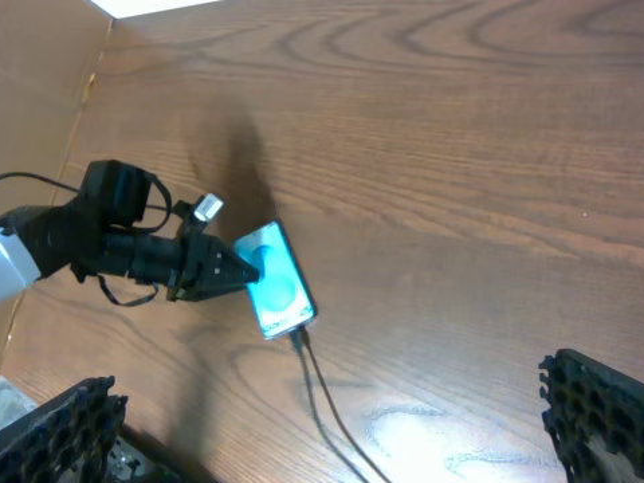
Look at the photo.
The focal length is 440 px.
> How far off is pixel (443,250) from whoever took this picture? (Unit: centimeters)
Its depth is about 48.0 cm.
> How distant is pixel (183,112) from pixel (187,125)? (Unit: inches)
Roughly 1.3 in in a straight line.
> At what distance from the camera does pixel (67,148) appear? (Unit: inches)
36.0 in, roughly.
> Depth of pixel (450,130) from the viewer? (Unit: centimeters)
50.2 cm, roughly.
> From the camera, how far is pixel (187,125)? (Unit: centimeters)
Around 73.6 cm.
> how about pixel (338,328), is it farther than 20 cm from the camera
Yes.
